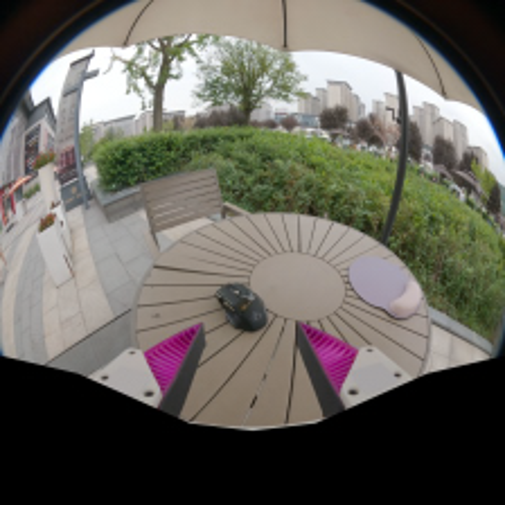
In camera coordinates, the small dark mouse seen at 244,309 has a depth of 36 centimeters.
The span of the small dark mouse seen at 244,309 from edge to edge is 8 centimeters.
